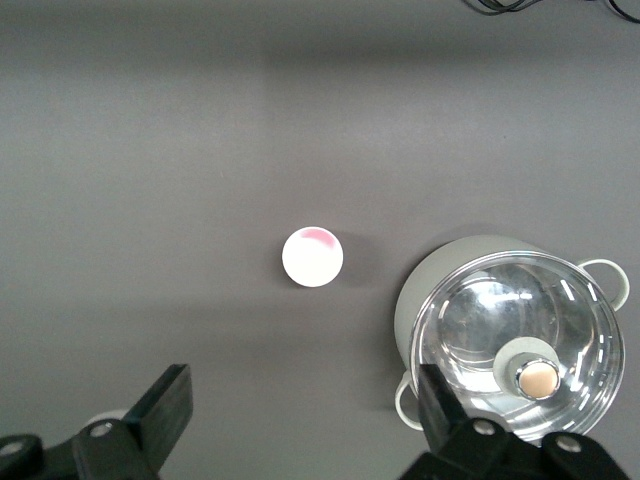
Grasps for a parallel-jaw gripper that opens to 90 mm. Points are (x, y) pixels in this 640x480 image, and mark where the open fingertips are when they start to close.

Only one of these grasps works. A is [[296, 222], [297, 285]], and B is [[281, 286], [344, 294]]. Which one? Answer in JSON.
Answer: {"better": "A", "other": "slips"}

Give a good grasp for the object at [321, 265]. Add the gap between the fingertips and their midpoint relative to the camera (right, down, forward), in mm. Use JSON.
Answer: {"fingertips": [[283, 242], [344, 264]], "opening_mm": 90, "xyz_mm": [-12, 17, 540]}

